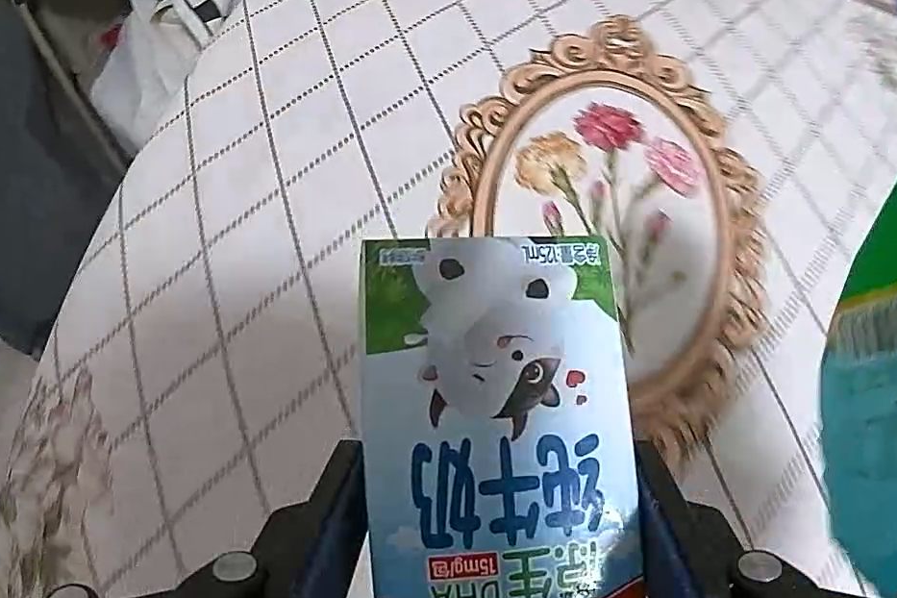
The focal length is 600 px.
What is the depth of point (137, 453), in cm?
30.8
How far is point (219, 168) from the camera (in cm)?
40.0
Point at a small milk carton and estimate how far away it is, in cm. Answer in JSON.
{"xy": [497, 436], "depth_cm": 10.3}
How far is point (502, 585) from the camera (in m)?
0.095
